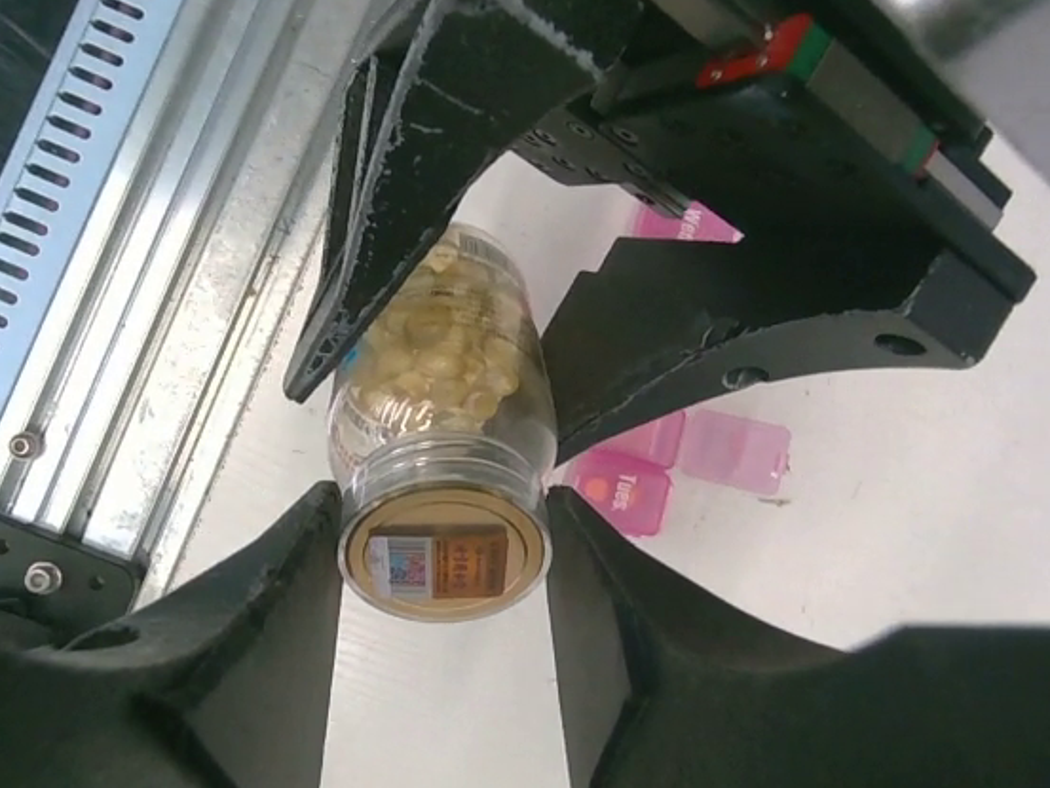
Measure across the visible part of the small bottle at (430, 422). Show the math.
Physical size ≈ 4.8 cm
Endpoints: (329, 422), (553, 422)
Size in the image = 553 - 329 = 224 px
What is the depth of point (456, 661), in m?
0.319
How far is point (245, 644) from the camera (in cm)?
7.6
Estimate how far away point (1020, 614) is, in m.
0.348
